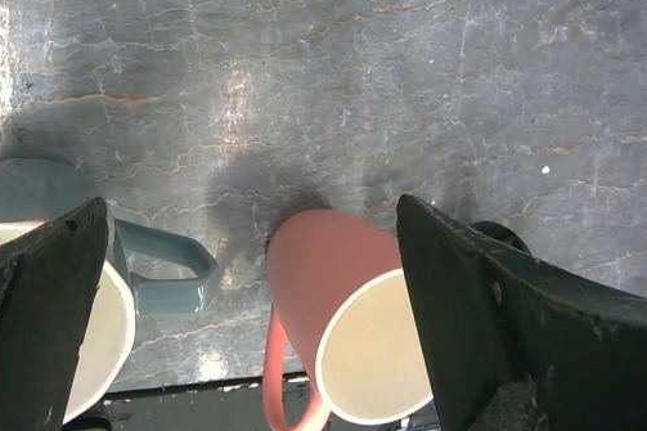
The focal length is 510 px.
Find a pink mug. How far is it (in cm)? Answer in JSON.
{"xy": [342, 309], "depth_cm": 21.3}
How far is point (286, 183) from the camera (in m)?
0.307
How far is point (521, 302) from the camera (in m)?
0.079
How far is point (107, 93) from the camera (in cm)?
26.2
